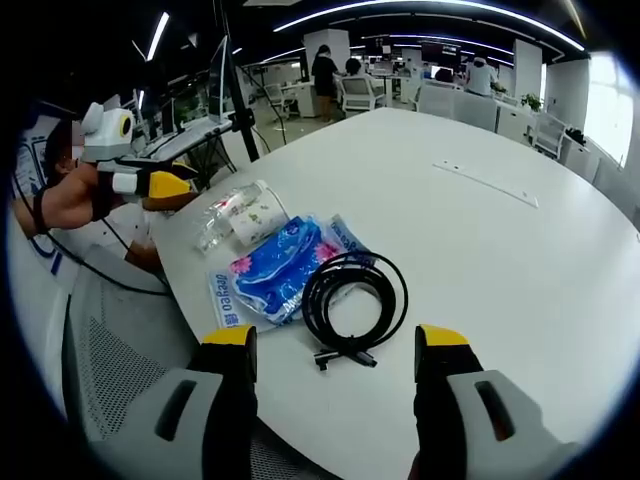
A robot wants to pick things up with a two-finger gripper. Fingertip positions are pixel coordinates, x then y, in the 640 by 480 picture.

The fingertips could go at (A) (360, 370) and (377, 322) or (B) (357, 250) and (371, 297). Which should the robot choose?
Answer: B

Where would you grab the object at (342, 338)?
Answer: [[296, 330], [344, 310]]

